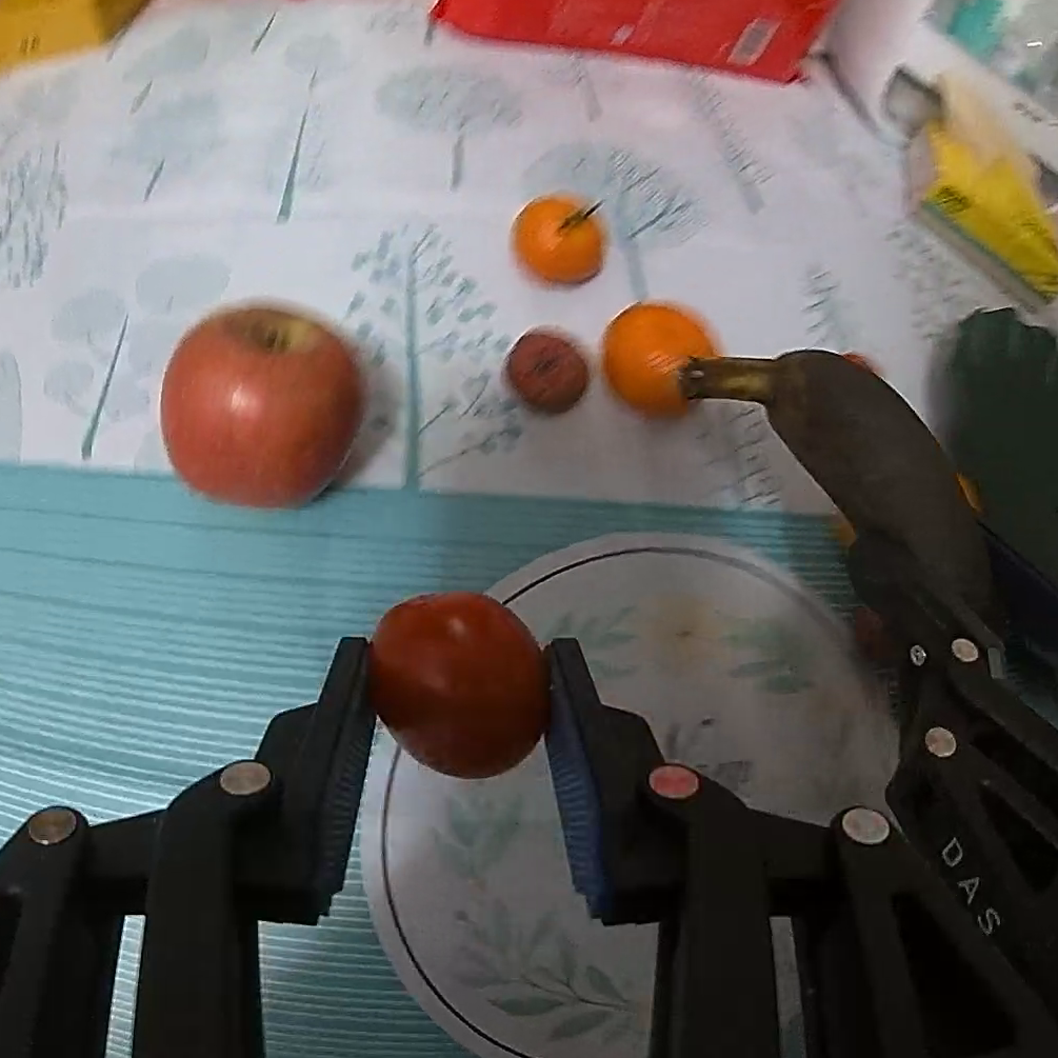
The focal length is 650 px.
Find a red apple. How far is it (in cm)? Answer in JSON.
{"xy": [263, 406], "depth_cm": 17.6}
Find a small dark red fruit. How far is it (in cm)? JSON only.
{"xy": [547, 370], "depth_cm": 22.1}
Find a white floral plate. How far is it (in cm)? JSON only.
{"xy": [540, 905], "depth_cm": 17.3}
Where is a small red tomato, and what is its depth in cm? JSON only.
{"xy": [458, 685], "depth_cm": 10.1}
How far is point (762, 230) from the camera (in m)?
0.300
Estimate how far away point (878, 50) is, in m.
0.319
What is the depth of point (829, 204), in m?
0.321
